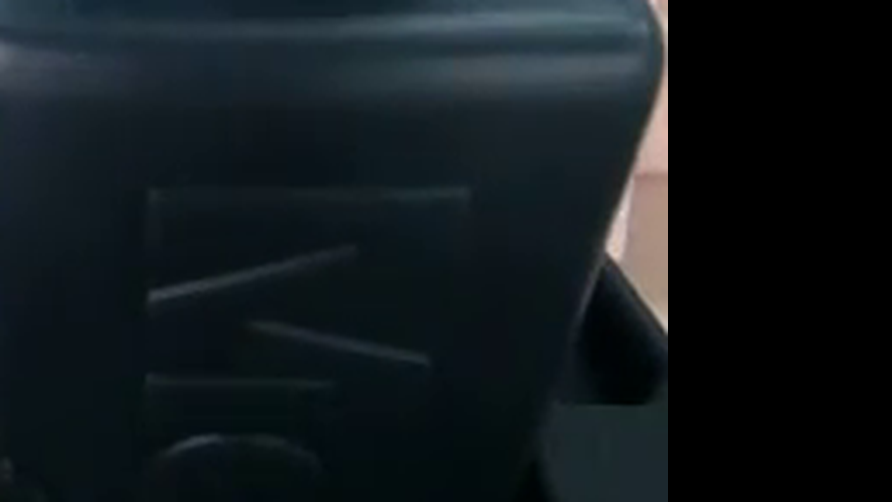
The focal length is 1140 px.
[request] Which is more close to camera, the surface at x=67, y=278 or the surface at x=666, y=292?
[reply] the surface at x=67, y=278
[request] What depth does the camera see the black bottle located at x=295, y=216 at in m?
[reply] around 0.060 m
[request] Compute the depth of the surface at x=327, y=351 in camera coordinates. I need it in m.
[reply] around 0.067 m
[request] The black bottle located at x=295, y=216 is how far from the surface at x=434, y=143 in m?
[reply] around 0.008 m
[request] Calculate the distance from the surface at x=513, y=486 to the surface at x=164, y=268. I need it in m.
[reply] around 0.030 m
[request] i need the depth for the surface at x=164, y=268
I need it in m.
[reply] around 0.061 m
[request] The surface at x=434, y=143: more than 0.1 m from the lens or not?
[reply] no
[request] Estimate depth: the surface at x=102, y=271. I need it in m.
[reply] around 0.061 m
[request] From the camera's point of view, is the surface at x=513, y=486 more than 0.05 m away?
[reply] yes
